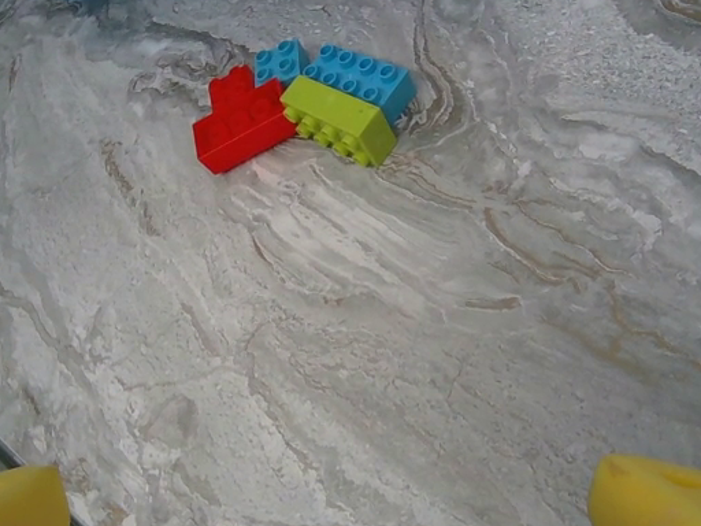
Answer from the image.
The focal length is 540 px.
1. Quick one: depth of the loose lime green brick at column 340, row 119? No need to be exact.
29 centimetres
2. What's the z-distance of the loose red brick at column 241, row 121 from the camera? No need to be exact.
33 centimetres
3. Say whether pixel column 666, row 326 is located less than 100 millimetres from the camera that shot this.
Nope
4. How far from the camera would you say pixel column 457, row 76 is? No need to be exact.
31 centimetres
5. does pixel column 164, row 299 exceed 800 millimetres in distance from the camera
Nope
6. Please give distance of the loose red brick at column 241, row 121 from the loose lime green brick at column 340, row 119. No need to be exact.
8 centimetres
